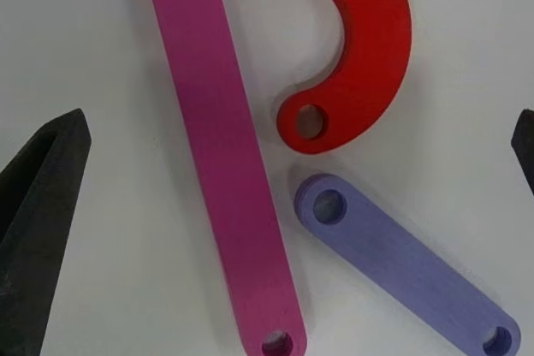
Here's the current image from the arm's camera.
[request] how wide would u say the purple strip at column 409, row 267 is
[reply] 0.7 in
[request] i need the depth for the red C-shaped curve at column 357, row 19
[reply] 6.0 in
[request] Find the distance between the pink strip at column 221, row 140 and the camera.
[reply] 5.8 in
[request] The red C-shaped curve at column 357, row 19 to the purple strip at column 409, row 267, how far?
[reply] 2.9 in
